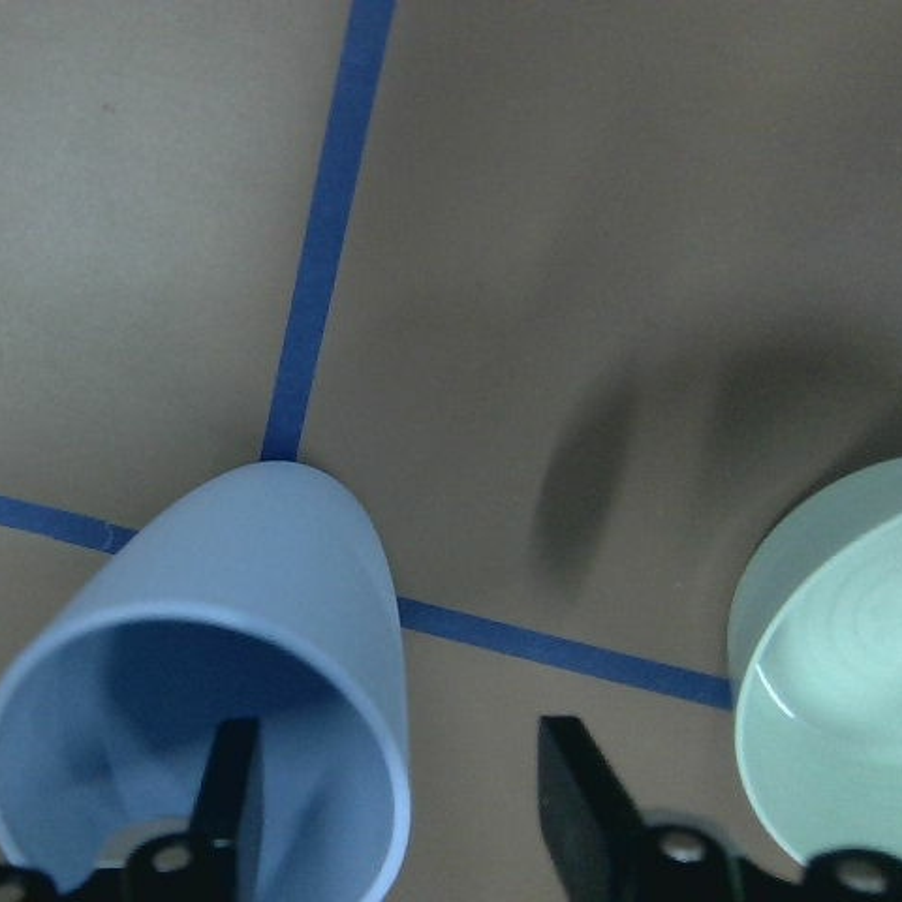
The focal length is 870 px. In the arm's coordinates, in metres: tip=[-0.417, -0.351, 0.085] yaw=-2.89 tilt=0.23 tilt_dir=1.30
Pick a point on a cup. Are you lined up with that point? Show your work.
Cup: at (247, 606)
Spot straight below the gripper: (397, 767)
Offset right in the picture ≈ -0.025 m
Offset up in the picture ≈ 0.033 m
Picture right, in the arm's axes = (cos(yaw), sin(yaw)) = (cos(-2.89), sin(-2.89)) = (-0.969, -0.249)
Picture up, in the arm's axes = (-sin(yaw), cos(yaw)) = (0.249, -0.969)
Move = offset right × picture right + offset up × picture up = -0.025 × (-0.969, -0.249) + 0.033 × (0.249, -0.969) = (0.032, -0.026) m
New position = tip + move = (-0.417, -0.351) + (0.032, -0.026) = (-0.385, -0.377) m
Distance to move = √(0.032² + (-0.026)²) = 0.041 m
Lined up (within 0.02 m)? 0.041 ≥ 0.02, so no
